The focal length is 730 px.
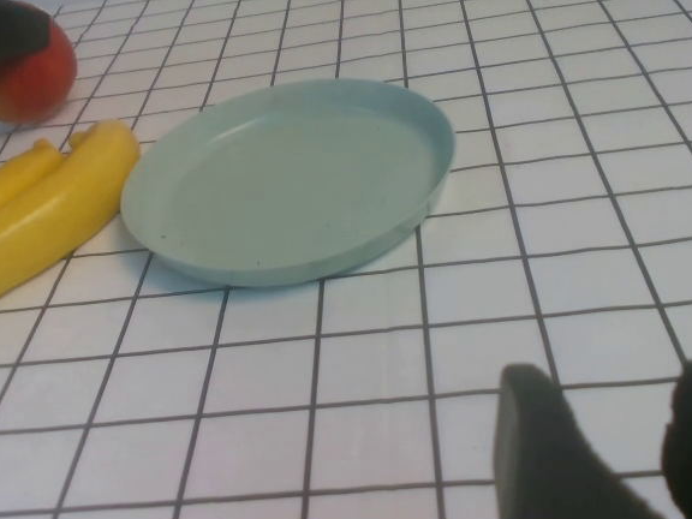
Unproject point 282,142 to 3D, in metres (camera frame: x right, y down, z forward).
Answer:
(-0.041, -0.076, 0.475)

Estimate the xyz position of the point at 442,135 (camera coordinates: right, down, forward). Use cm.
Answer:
(5.6, -7.2, 42.8)

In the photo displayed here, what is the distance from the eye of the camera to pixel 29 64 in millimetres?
494

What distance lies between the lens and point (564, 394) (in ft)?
0.938

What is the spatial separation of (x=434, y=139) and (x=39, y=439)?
0.876 feet

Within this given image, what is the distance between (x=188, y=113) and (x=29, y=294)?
20.1 cm

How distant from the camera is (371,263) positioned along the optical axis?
1.217ft

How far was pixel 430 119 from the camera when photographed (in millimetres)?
445

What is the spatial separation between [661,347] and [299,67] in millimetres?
372

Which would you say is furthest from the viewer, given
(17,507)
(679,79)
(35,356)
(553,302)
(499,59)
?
(499,59)

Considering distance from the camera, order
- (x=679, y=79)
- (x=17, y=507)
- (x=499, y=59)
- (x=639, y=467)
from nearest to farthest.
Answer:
(x=639, y=467) → (x=17, y=507) → (x=679, y=79) → (x=499, y=59)

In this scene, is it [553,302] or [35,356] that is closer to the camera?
[553,302]

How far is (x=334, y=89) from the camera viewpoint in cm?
49.4

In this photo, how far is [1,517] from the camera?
28.6 centimetres

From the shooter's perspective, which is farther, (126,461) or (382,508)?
(126,461)

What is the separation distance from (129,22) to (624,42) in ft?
1.489

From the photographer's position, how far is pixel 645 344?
299 millimetres

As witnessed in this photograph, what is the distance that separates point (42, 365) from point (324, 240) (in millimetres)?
153

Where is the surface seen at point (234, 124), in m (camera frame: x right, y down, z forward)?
(-0.074, -0.090, 0.491)

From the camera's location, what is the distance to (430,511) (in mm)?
256

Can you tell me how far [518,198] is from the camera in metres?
0.393

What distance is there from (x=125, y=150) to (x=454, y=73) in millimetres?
233

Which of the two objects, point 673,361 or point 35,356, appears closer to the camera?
point 673,361
